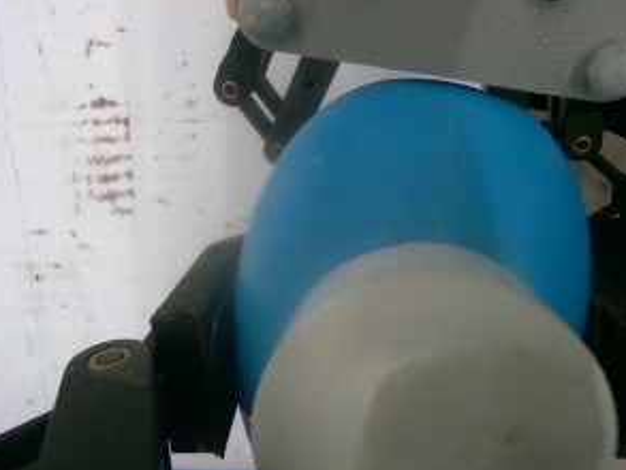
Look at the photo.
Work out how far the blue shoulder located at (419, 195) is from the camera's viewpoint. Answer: 2.9 in.
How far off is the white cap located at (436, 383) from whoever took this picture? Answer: 1.9 in.
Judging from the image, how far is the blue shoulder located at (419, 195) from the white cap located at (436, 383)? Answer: 1.3 in.
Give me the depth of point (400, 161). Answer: 2.9 in.
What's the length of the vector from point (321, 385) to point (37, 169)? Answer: 12.3 in.
